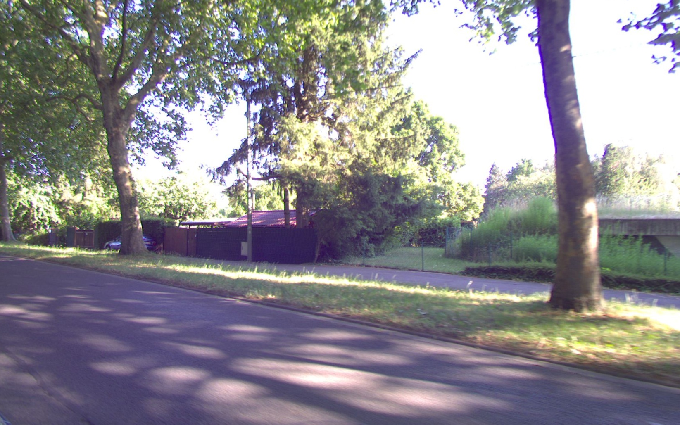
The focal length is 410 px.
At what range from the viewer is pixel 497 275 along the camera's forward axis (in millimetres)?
13477

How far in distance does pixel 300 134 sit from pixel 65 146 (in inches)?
605

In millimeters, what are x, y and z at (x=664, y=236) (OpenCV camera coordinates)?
(11347, 835, 14996)

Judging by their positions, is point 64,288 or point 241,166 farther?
point 241,166

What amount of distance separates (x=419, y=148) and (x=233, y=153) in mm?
11181

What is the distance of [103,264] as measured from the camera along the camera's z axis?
1347 cm

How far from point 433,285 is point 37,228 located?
153 feet

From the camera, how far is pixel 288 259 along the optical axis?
19168 mm

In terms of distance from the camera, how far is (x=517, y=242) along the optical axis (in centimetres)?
1836

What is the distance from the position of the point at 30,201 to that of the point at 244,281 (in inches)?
1487

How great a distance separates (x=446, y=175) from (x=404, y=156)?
2127cm

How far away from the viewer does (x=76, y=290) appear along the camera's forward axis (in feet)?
28.9

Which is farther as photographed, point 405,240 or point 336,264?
point 405,240

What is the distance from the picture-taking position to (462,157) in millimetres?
37854

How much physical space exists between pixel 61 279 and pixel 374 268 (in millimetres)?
10395

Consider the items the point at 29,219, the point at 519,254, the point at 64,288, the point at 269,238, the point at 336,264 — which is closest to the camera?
the point at 64,288

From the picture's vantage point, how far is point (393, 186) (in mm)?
17687

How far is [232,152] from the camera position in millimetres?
23423

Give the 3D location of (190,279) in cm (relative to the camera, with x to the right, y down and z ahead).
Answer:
(-373, 161, 1007)

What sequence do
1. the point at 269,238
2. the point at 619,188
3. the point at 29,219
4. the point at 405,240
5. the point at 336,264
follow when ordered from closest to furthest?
the point at 336,264 < the point at 269,238 < the point at 405,240 < the point at 29,219 < the point at 619,188

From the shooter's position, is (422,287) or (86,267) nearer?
(422,287)

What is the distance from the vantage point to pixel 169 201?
110ft

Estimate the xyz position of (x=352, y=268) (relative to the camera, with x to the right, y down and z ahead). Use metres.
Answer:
(0.49, 2.20, 16.81)
